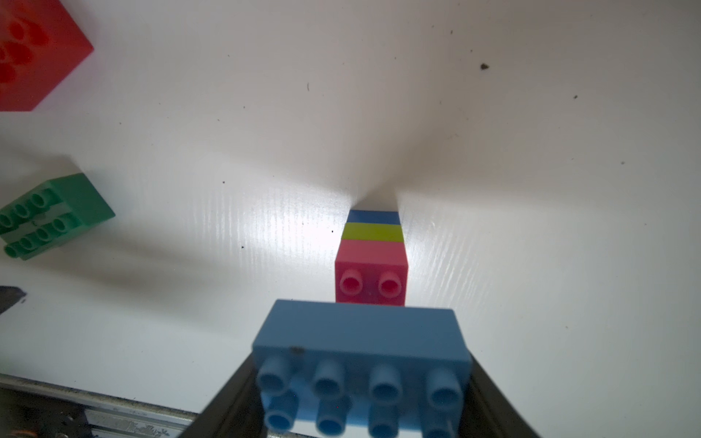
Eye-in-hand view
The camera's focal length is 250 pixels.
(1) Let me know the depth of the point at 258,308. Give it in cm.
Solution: 18.9 cm
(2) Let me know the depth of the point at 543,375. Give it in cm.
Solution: 19.6 cm
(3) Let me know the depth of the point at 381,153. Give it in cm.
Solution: 14.5 cm
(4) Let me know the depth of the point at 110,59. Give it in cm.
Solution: 13.6 cm
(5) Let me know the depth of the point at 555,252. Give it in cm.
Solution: 16.0 cm
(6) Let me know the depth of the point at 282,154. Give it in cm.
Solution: 14.8 cm
